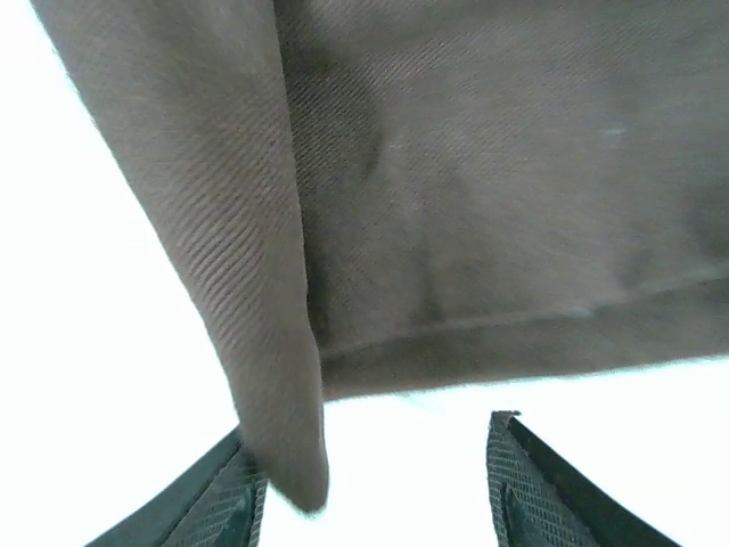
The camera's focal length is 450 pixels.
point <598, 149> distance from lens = 12.4 centimeters.
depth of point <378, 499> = 15.4 centimeters.
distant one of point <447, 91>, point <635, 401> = Point <635, 401>.
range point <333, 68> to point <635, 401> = 14.0 centimeters.
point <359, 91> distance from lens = 12.2 centimeters.
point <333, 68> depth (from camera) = 12.0 centimeters.
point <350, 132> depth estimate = 12.4 centimeters.
